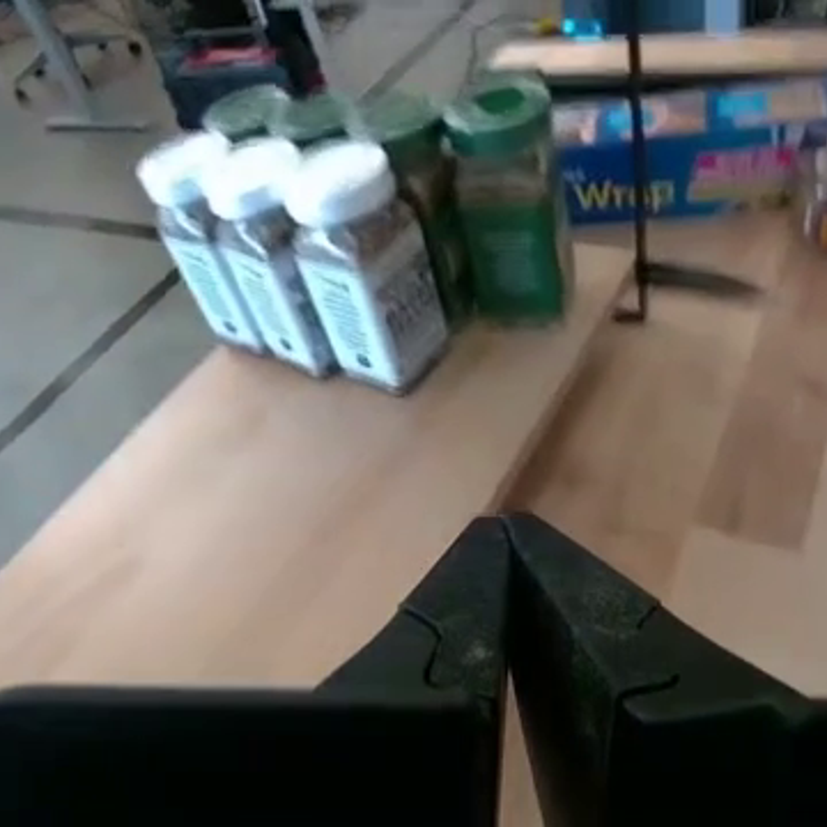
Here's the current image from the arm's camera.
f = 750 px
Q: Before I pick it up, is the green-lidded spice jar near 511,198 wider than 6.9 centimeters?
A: no
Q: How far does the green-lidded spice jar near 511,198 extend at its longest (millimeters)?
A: About 110 millimeters, I think.
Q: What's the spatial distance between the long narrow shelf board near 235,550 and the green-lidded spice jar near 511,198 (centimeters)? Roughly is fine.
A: I'd say 19 centimeters.
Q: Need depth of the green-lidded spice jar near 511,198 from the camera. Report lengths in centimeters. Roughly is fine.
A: 31 centimeters from the camera.
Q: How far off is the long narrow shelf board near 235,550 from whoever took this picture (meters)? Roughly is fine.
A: About 0.31 meters.
